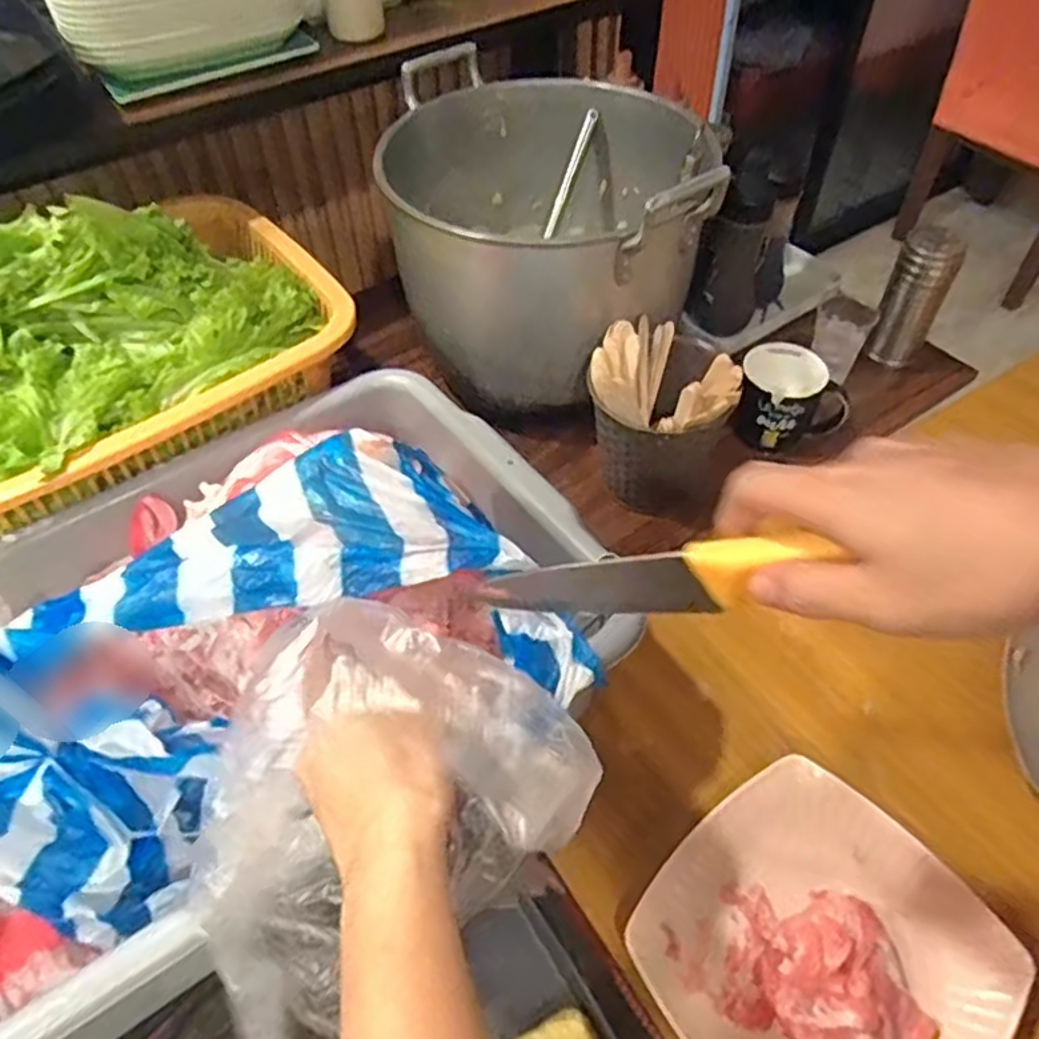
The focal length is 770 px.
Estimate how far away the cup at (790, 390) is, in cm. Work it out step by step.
Edge pixels: (737, 407), (848, 407)
Physical span: about 11.8 cm
Apparent span = 848 - 737 = 111 px
Distance from the camera = focal length * physical span / apparent span = 770 * 11.8 / 111 = 81.9 cm
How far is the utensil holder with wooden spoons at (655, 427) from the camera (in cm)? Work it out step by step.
Edge pixels: (664, 321), (664, 513)
Physical span: about 19.1 cm
Apparent span = 513 - 321 = 192 px
Distance from the camera = focal length * physical span / apparent span = 770 * 19.1 / 192 = 76.6 cm
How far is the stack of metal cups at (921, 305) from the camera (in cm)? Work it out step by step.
Edge pixels: (944, 227), (880, 364)
Physical span: about 17.3 cm
Apparent span = sqrt((944 - 880)^2 + (364 - 227)^2) = 151 px
Distance from the camera = focal length * physical span / apparent span = 770 * 17.3 / 151 = 88.2 cm
